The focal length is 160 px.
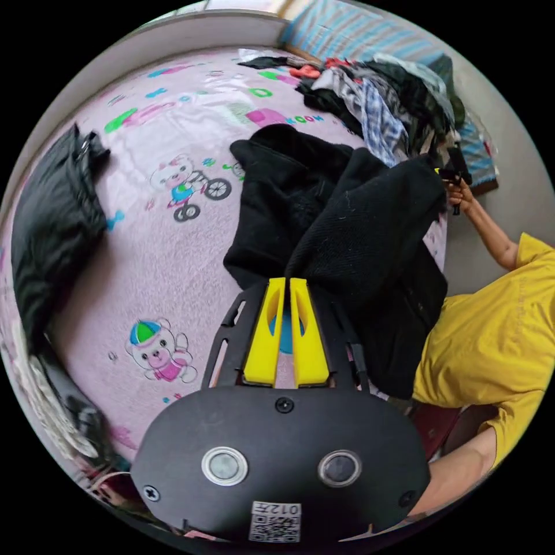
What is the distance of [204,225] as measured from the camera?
237 mm

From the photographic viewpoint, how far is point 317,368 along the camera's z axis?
0.210 ft

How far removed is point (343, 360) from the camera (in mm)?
65

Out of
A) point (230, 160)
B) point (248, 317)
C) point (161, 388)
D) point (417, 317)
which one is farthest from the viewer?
point (417, 317)

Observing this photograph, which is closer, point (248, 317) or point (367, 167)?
point (248, 317)

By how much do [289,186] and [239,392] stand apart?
0.954ft

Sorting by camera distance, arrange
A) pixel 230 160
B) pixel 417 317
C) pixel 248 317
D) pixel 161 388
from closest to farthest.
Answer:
pixel 248 317, pixel 161 388, pixel 230 160, pixel 417 317

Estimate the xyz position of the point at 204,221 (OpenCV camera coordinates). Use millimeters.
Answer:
(-122, -98, 237)

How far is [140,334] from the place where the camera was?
7.40 inches

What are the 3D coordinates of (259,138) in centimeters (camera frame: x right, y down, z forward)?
(-3.9, -28.4, 24.7)

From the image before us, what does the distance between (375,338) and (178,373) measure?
38.3 centimetres

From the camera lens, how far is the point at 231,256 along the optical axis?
0.658 ft

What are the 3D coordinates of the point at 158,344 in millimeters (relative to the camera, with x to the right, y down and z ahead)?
(-186, 98, 197)

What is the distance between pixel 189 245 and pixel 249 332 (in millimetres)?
210

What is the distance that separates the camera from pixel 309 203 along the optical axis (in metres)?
0.266

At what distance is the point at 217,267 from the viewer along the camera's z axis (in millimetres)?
238

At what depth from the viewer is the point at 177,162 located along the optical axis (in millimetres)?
224

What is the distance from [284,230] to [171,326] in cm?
22.3

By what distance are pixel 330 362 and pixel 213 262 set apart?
0.222 m

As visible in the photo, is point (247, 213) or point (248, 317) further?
point (247, 213)

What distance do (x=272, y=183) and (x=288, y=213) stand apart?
0.055 m

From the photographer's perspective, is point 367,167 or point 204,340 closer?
point 204,340

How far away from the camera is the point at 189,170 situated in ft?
0.760
